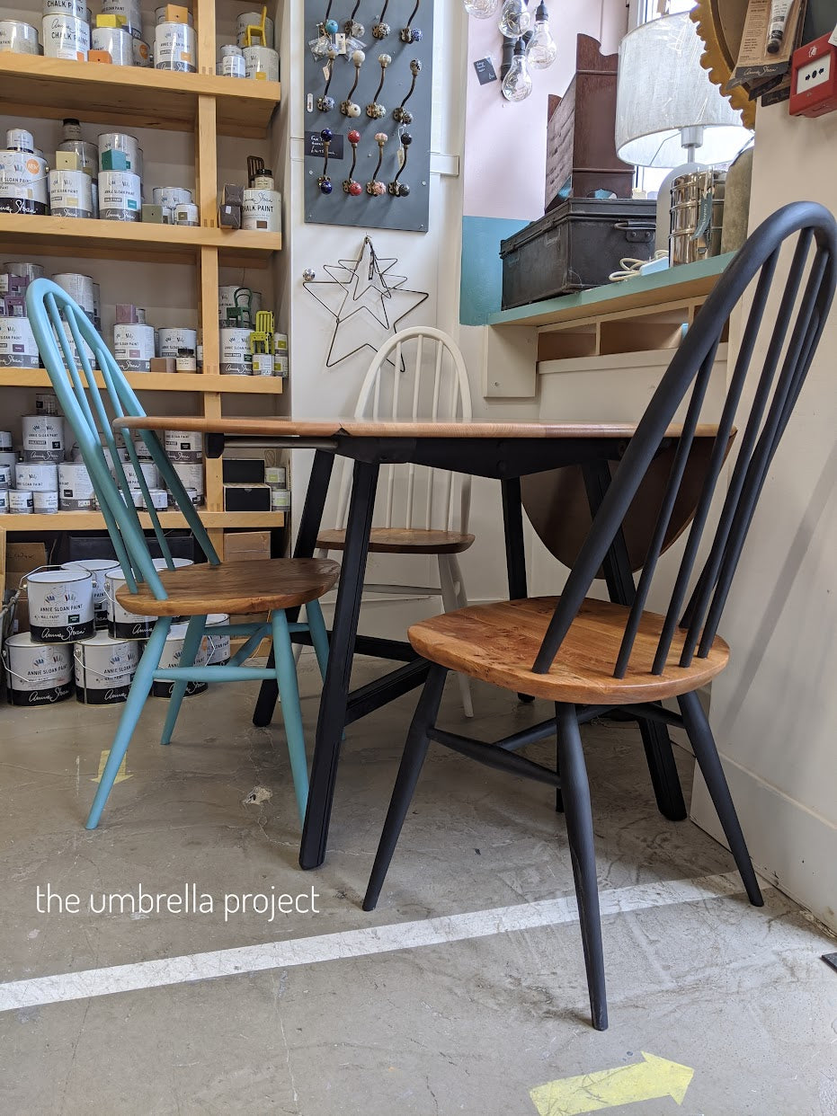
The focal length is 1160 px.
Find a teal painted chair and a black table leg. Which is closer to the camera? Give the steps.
Teal painted chair: pixel (174, 582), depth ~ 222.7 cm
Black table leg: pixel (339, 665), depth ~ 195.6 cm
Comparison: 195.6 < 222.7
Closer to the camera: black table leg
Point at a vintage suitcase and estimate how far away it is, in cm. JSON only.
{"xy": [574, 248], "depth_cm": 264.3}
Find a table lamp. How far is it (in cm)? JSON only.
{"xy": [672, 109], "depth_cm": 253.9}
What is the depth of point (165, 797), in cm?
223.1
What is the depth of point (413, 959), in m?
1.778
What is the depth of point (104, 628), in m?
2.815
